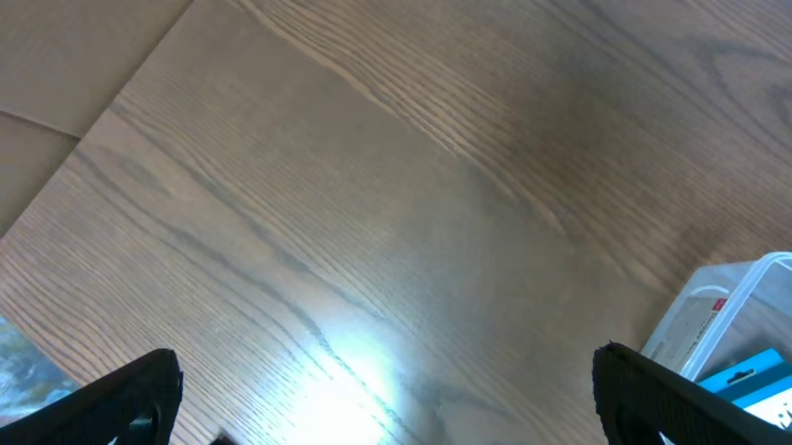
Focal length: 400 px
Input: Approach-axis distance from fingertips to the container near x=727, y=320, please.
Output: Roughly 17.1 centimetres.
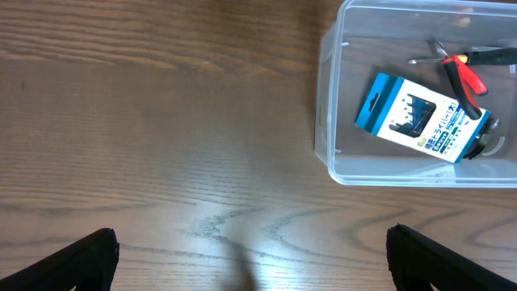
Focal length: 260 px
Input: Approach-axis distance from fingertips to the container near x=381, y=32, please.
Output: Roughly 30.5 centimetres.
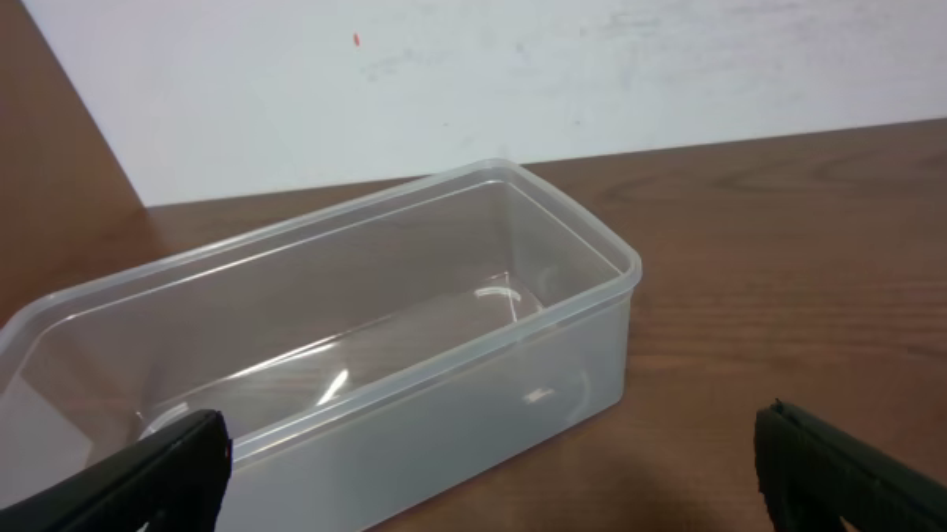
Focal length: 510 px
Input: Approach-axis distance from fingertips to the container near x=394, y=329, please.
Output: Roughly 25.4 centimetres.
